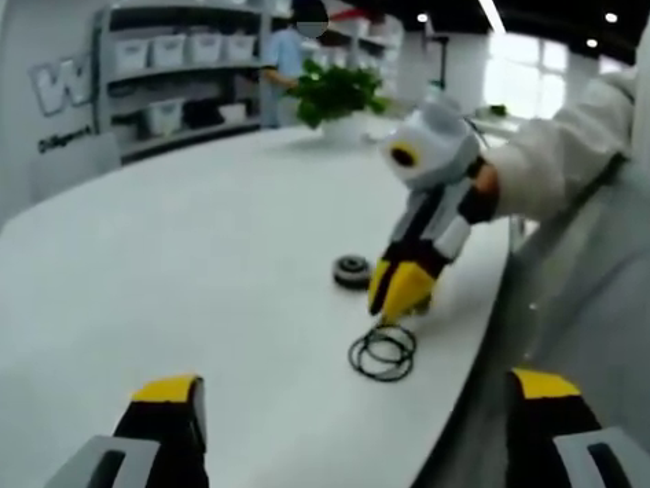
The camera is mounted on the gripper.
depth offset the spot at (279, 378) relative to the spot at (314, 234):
-20cm
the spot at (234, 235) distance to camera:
41cm
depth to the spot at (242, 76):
259cm
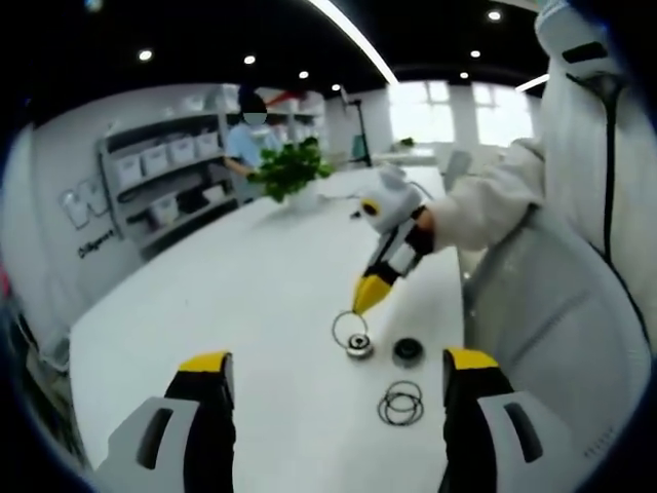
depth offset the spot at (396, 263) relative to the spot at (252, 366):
-4cm
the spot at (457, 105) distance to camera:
345cm
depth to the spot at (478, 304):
30cm
